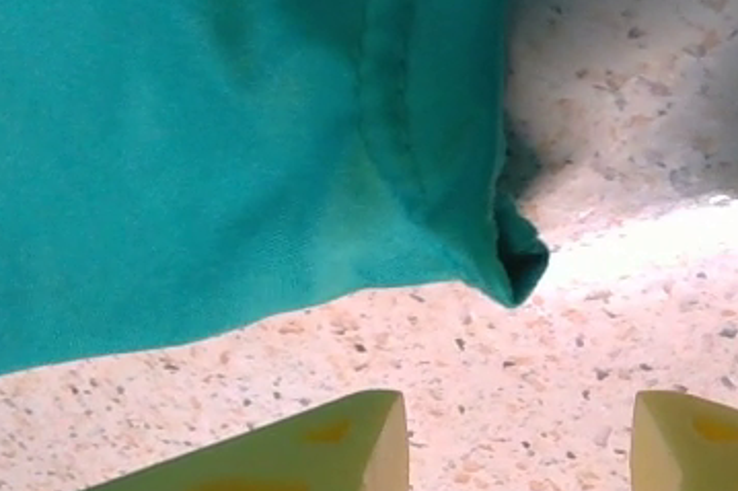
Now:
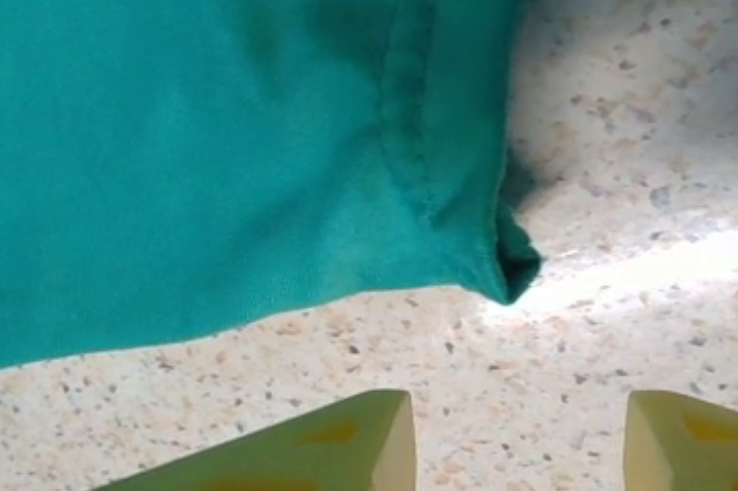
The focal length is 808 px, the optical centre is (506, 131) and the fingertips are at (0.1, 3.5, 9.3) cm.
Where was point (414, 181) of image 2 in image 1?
[402, 174]
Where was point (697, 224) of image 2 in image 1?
[723, 207]
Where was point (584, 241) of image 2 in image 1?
[599, 228]
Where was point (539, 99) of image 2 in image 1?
[540, 75]
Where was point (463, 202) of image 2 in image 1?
[458, 195]
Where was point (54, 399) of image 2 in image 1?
[64, 401]
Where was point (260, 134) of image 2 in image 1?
[236, 126]
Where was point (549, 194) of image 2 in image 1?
[557, 179]
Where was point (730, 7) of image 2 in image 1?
out of view
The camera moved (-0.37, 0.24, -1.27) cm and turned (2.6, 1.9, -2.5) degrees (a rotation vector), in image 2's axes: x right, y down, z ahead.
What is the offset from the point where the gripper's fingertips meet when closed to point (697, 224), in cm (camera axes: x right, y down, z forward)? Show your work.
Same point in image 1: (723, 207)
Lens distortion: small
With the camera's turn undone = (723, 207) rotated by (-2.6, -1.9, 2.5) degrees = (691, 252)
Parallax in y = 252 - 224 = 28 px
Pixels from centre = 252 - 131 = 121 px
Depth = (focal length * move down - pixels from centre * move ahead) / parallax = (808 * 0.24 - 121 * (-1.27)) / 28 = (193.92 - (-153.67)) / 28 = 347.59 / 28 = 12.4 cm
Right of the camera = (x - centre x) * depth / focal length = (697 - 506) * 12.4 / 808 = 2.9 cm
Down from the camera = (y - centre y) * depth / focal length = (224 - 131) * 12.4 / 808 = 1.4 cm
Offset = (right, down, depth) - fingertips = (2.9, 1.4, 12.4) - (0.1, 3.5, 9.3) = (2.8, -2.1, 3.1) cm
Would closing now pinch that exact spot? no
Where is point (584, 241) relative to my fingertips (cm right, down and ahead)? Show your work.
Same point in image 1: (599, 228)
Lens distortion: small
With the camera's turn undone = (599, 228) rotated by (-2.6, -1.9, 2.5) degrees = (567, 268)
Parallax in y = 268 - 241 = 27 px
Pixels from centre = 268 - 131 = 137 px
Depth = (focal length * move down - pixels from centre * move ahead) / parallax = (808 * 0.24 - 137 * (-1.27)) / 27 = (193.92 - (-173.99)) / 27 = 367.91 / 27 = 13.6 cm
Right of the camera = (x - centre x) * depth / focal length = (584 - 506) * 13.6 / 808 = 1.3 cm
Down from the camera = (y - centre y) * depth / focal length = (241 - 131) * 13.6 / 808 = 1.9 cm
Offset = (right, down, depth) - fingertips = (1.3, 1.9, 13.6) - (0.1, 3.5, 9.3) = (1.2, -1.6, 4.3) cm
Would closing now pinch that exact spot? no
